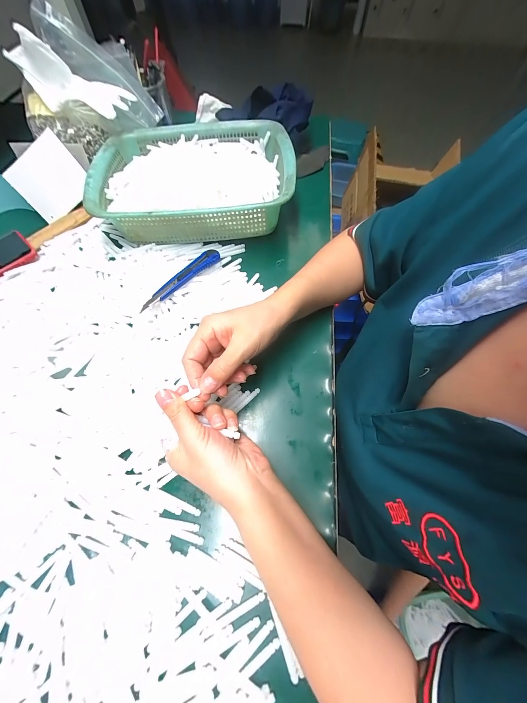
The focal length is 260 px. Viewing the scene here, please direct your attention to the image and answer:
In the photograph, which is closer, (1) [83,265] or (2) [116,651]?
(2) [116,651]

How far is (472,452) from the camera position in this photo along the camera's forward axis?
0.168 meters

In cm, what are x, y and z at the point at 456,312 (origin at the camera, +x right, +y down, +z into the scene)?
(13.0, -2.7, 17.7)

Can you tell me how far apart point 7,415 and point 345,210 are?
0.805 metres

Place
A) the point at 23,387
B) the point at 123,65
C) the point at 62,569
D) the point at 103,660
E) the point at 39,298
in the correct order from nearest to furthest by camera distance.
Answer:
the point at 103,660 → the point at 62,569 → the point at 23,387 → the point at 39,298 → the point at 123,65

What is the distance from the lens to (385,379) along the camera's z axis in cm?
24.5

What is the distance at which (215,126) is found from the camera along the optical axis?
17.66 inches

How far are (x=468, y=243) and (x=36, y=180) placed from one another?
1.946ft

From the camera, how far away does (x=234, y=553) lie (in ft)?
0.824

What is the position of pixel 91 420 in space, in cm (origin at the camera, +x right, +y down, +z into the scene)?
(-19.5, 7.8, 29.8)

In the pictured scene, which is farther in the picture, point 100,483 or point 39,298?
point 39,298

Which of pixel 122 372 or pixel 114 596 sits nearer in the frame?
pixel 114 596

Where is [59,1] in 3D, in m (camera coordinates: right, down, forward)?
(-0.310, -0.531, 0.399)

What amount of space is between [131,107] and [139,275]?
0.301 meters

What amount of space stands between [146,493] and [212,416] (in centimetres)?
11.9

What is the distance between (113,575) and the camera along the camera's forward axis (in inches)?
9.51

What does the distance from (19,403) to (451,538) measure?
17.18 inches

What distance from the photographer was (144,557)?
248 millimetres

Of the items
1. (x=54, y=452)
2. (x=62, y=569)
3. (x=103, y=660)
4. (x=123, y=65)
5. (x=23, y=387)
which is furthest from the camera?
(x=123, y=65)

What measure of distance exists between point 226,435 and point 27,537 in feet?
0.718

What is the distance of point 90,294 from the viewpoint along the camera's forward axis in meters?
0.374

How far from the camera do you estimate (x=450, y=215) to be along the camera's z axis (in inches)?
8.06

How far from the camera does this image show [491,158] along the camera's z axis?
0.184m
